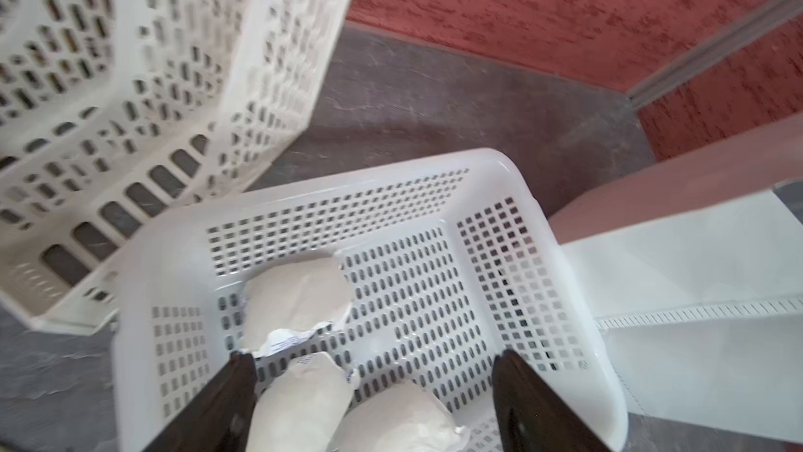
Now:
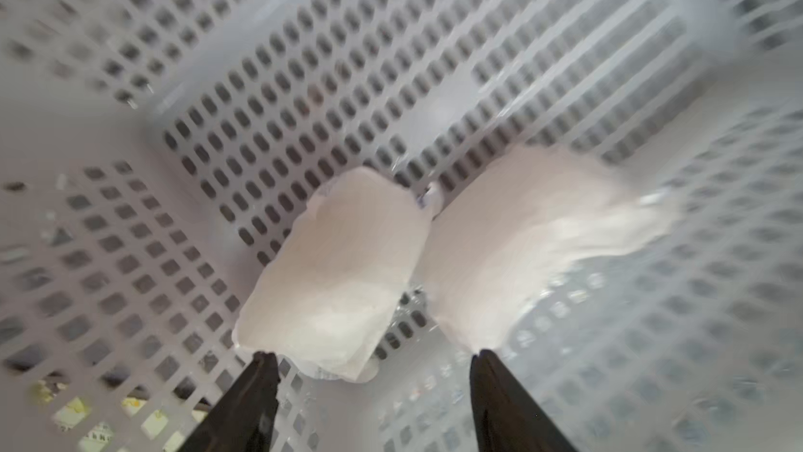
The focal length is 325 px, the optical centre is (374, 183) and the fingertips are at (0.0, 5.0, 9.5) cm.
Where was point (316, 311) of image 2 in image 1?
[281, 442]
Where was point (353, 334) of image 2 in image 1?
out of view
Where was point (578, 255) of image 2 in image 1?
[424, 448]
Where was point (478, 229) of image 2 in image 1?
[385, 414]
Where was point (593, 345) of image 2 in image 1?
out of view
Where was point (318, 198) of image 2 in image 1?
[302, 365]
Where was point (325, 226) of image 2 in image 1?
[300, 382]
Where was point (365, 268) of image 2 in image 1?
[316, 416]
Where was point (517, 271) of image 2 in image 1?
[396, 446]
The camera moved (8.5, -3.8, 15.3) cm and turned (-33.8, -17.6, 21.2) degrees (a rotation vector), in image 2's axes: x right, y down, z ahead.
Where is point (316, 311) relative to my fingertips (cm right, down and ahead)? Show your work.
Same point in image 1: (281, 442)
Lens distortion: small
Corrected for the turn = (281, 442) rotated by (33.8, 17.6, -21.2) degrees = (439, 207)
Parallax in x = 439 - 316 = 123 px
Pixels from centre = 439 - 374 = 65 px
Depth = (focal length · move right - pixels from centre · move ahead) / parallax = (325 · 8.5 - 65 · 15.3) / 123 = (2762.5 - 994.5) / 123 = 1768 / 123 = 14.4 cm
Right of the camera ≈ -2.6 cm
Down from the camera ≈ 5.3 cm
From the fingertips = (right, down, depth) - fingertips = (-2.6, 5.3, 14.4) - (0.0, 5.0, 9.5) = (-2.6, 0.3, 4.9) cm
Between the fingers? no
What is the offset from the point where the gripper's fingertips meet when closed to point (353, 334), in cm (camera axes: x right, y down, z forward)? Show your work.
Same point in image 1: out of view, so can't triangulate
Estimated depth ≈ 14.6 cm
Right of the camera ≈ -0.9 cm
Down from the camera ≈ 6.3 cm
From the fingertips = (right, down, depth) - fingertips = (-0.9, 6.3, 14.6) - (0.0, 5.0, 9.5) = (-0.9, 1.3, 5.1) cm
Between the fingers? no
